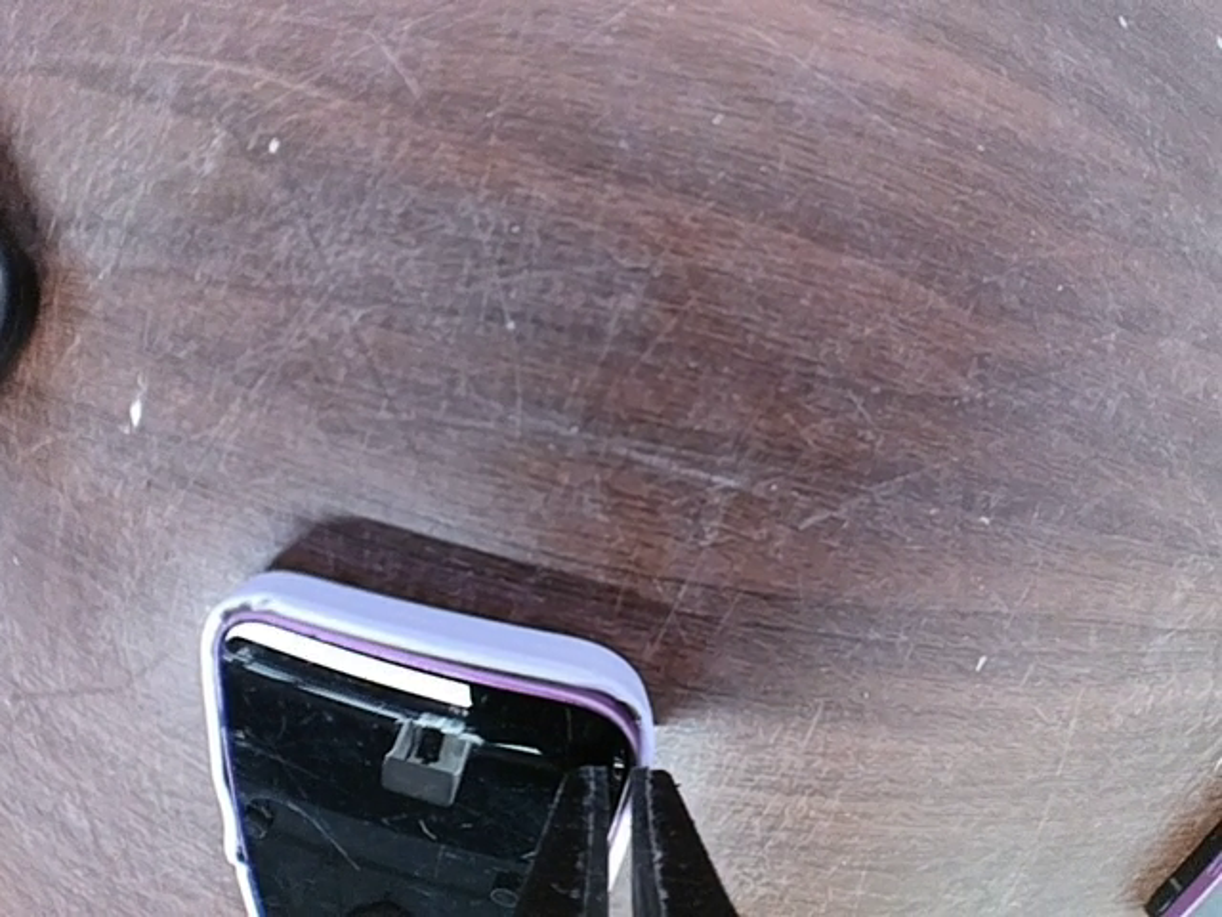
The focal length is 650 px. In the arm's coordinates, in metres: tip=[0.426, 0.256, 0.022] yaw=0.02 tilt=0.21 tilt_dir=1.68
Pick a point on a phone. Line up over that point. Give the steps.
Phone: pixel (396, 740)
Spot straight below the gripper: (631, 748)
Gap right in the picture ≈ -0.036 m
Gap up in the picture ≈ 0.012 m
Picture right, in the arm's axes = (cos(yaw), sin(yaw)) = (cos(0.02), sin(0.02)) = (1.000, 0.020)
Picture up, in the arm's axes = (-sin(yaw), cos(yaw)) = (-0.020, 1.000)
Move = gap right × picture right + gap up × picture up = -0.036 × (1.000, 0.020) + 0.012 × (-0.020, 1.000) = (-0.036, 0.011) m
Goal = tip + move = (0.426, 0.256) + (-0.036, 0.011) = (0.390, 0.267) m
Distance to move = √((-0.036)² + 0.011²) = 0.038 m
Lined up before moving (within 0.02 m)? 0.038 ≥ 0.02, so no
